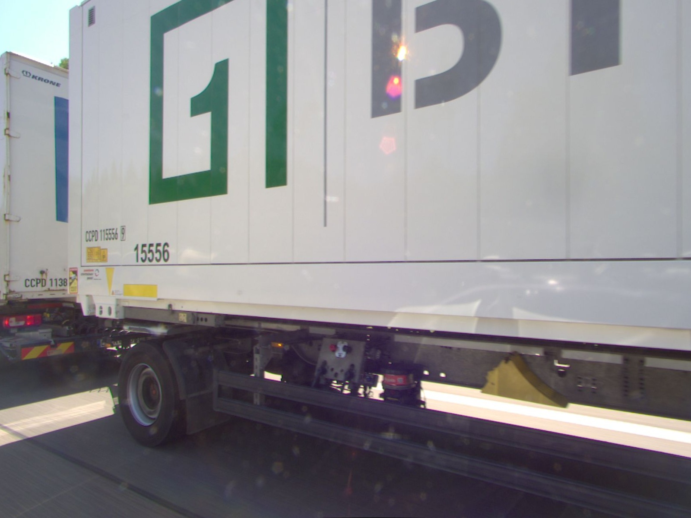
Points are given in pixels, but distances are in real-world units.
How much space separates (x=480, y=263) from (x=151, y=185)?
9.30 feet

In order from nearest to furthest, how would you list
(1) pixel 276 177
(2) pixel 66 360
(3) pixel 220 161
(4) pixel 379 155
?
(4) pixel 379 155 < (1) pixel 276 177 < (3) pixel 220 161 < (2) pixel 66 360

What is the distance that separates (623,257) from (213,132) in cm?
275

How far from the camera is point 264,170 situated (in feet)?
9.43

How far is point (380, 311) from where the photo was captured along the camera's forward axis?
2.36 metres

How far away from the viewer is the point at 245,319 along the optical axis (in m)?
3.05

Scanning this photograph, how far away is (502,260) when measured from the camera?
199cm

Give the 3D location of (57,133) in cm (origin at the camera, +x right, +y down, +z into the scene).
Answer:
(-334, -140, 517)

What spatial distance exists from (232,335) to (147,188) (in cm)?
141

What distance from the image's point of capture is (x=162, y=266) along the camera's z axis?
3.53 m

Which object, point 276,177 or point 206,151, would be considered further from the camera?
point 206,151

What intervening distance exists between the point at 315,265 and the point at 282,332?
3.20 feet

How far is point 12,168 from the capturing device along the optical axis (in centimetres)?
523

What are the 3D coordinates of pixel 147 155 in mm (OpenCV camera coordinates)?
(-1639, -832, 3663)

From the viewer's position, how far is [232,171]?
307 centimetres

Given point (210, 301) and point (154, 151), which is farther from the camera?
point (154, 151)

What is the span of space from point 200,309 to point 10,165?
3.66 metres

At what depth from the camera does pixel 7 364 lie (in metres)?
6.04

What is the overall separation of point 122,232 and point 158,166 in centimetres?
71

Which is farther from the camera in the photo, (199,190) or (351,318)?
(199,190)

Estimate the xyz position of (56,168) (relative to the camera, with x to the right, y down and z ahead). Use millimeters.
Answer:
(-3340, -1003, 5160)

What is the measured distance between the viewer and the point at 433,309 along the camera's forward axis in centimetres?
218

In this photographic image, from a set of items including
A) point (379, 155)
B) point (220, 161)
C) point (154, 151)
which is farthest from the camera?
point (154, 151)
